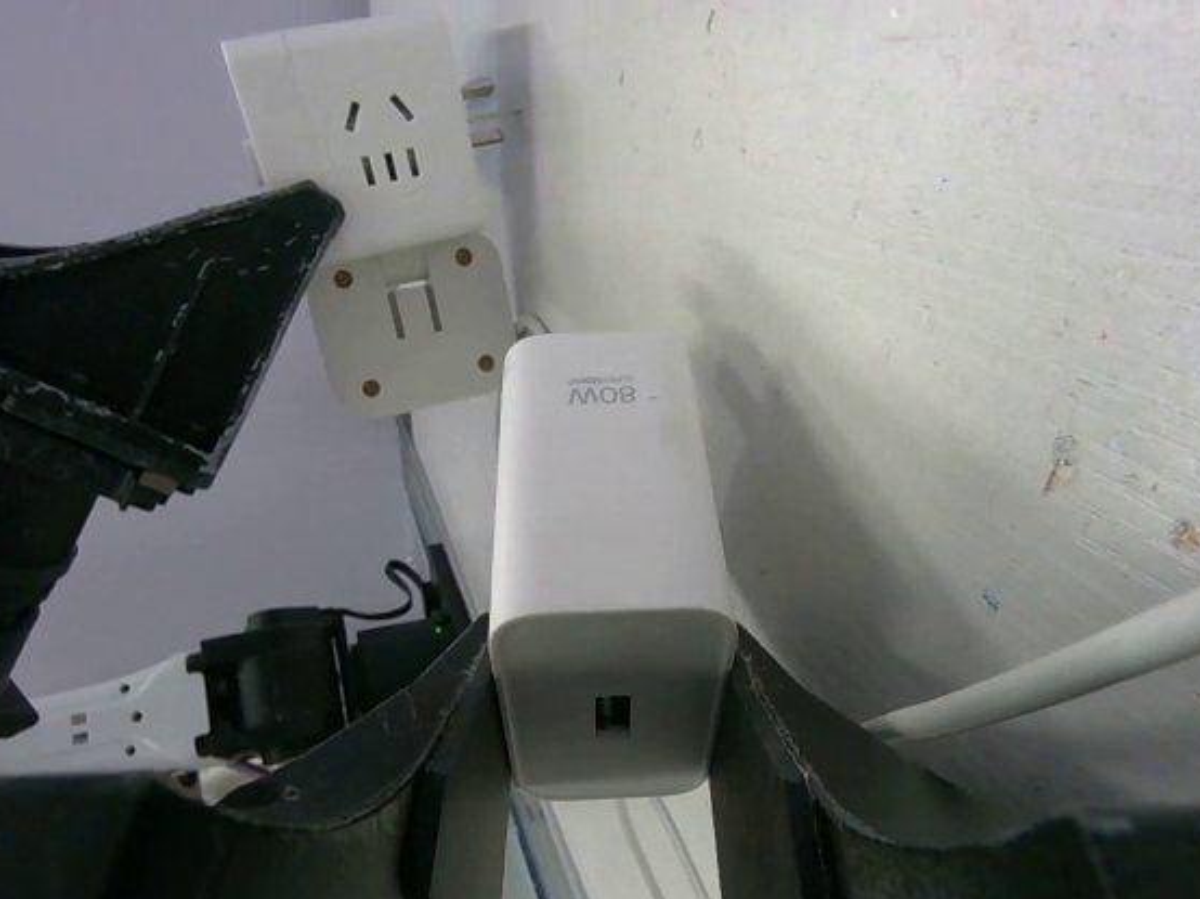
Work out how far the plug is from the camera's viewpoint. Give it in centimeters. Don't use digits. Eleven centimetres.
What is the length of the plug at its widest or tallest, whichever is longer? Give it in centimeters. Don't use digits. Seven centimetres.
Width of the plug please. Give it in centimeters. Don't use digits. Three centimetres.
